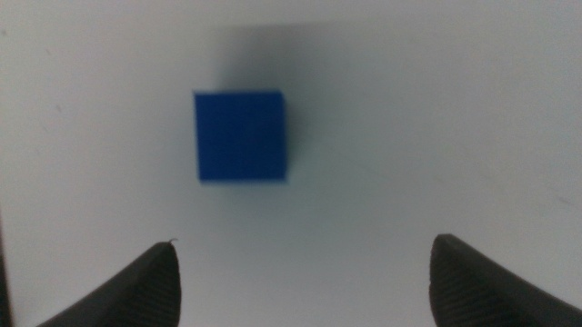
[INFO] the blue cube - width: 5.0 cm
